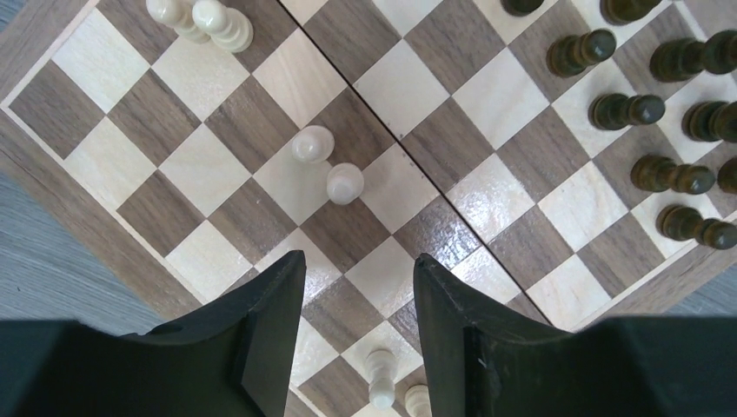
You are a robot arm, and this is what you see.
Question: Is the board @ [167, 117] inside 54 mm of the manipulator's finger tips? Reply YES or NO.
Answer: NO

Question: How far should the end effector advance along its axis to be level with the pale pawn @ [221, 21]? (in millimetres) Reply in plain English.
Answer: Measured along the approach axis, the fingertips are short of the pale pawn @ [221, 21] by 52 mm.

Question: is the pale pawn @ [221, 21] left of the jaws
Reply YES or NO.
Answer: YES

